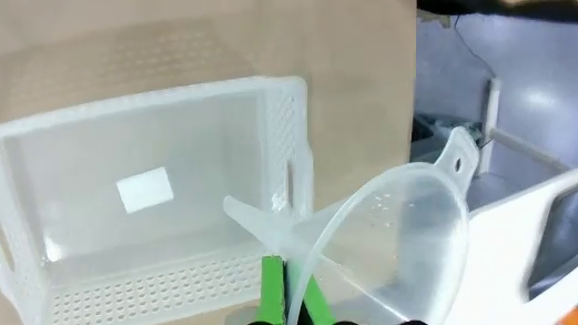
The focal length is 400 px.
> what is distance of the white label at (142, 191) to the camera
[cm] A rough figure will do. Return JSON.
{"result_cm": 38}
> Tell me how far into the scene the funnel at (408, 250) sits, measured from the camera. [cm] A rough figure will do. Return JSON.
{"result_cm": 17}
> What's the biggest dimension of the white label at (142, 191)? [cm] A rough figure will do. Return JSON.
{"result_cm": 5}
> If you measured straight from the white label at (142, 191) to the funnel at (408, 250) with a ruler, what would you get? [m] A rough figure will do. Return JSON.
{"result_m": 0.29}
